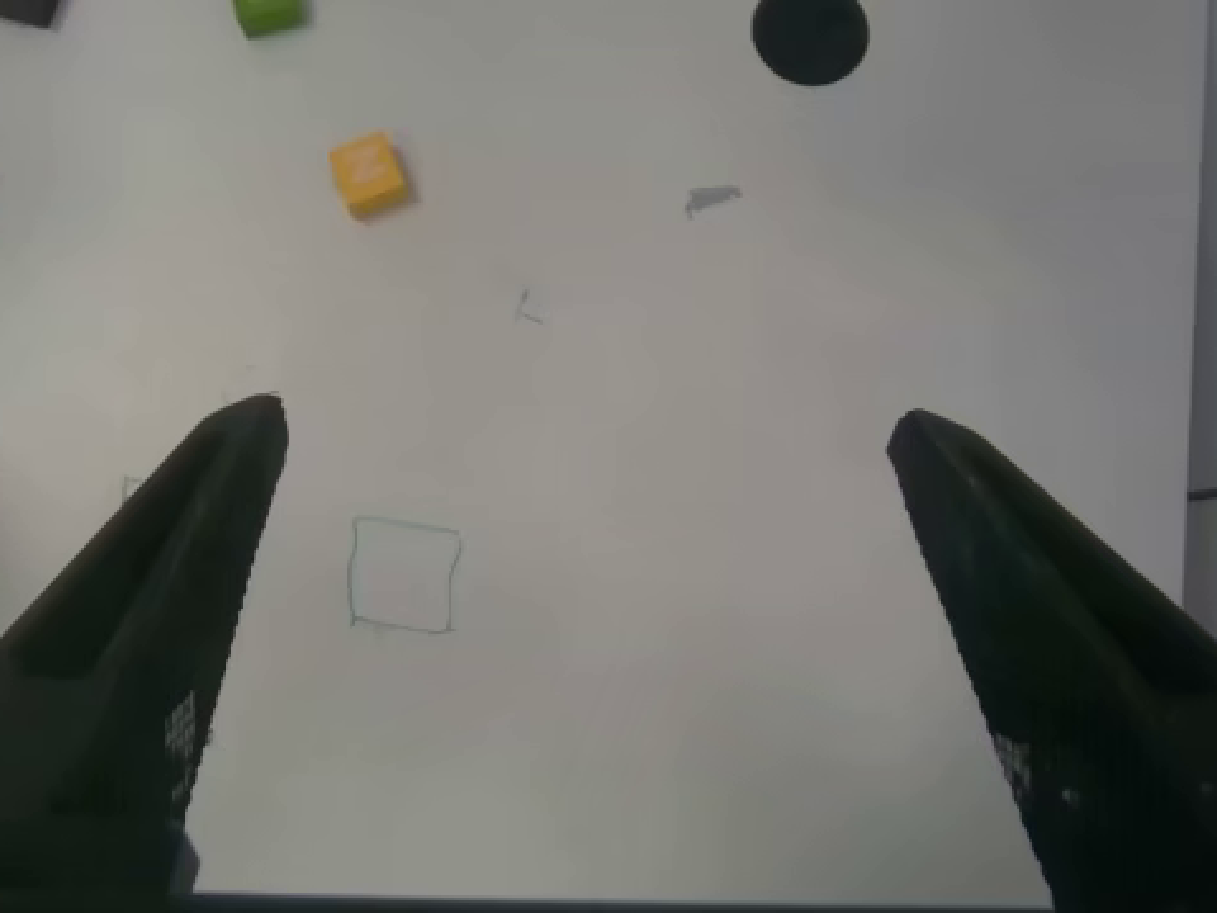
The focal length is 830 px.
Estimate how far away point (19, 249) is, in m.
0.40
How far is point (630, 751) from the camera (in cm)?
37.4
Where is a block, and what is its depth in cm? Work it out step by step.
Position in the image: (368, 176)
Opposite edges: (355, 143), (383, 208)
Apparent size = √((383 - 355)² + (208 - 143)²) = 71 px
Physical size ≈ 3.3 cm
Distance = focal length · physical size / apparent size = 830 · 3.3 / 71 = 38.6 cm
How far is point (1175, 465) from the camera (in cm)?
38.9
